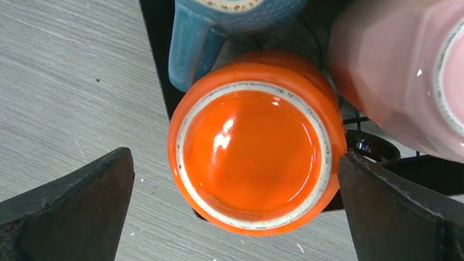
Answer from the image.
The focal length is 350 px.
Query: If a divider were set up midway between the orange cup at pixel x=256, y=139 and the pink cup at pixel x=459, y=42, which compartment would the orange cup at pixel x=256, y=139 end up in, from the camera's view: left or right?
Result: left
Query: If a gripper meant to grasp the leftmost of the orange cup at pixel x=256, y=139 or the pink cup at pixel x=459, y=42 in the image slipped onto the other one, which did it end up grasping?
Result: the pink cup
